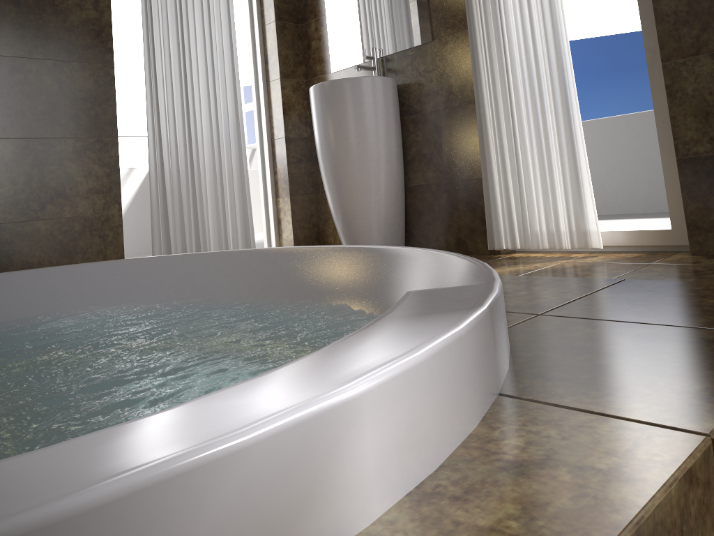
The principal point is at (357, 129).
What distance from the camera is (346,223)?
2.95 metres

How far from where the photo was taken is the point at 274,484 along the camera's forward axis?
0.34m

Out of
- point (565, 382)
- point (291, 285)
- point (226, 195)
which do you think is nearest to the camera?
point (565, 382)

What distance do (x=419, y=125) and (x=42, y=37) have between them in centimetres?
183

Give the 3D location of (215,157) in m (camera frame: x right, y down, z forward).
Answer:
(-0.75, 0.15, 3.20)

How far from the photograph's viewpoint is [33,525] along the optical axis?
265 millimetres

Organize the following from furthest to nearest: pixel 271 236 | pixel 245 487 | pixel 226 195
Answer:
pixel 271 236
pixel 226 195
pixel 245 487

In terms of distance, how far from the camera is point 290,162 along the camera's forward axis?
3.59m

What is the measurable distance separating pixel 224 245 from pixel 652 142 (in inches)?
136

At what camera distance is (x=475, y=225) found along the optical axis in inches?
112

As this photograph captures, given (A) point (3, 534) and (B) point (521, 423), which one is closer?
(A) point (3, 534)

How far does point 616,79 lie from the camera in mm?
16118

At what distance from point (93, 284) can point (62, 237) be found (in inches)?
41.2

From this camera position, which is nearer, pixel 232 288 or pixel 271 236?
pixel 232 288

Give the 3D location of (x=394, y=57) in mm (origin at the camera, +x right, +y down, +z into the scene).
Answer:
(200, -385, 3235)

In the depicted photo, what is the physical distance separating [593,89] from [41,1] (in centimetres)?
1558

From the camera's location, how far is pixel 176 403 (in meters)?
0.81

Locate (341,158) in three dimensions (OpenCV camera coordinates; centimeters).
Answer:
(-8, 14, 291)

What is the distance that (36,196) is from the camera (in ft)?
8.55

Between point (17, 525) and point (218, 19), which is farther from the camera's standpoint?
point (218, 19)

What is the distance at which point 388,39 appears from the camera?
3.25 m

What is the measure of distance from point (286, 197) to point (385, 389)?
3.19 m

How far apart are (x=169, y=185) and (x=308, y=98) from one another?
1.09 metres
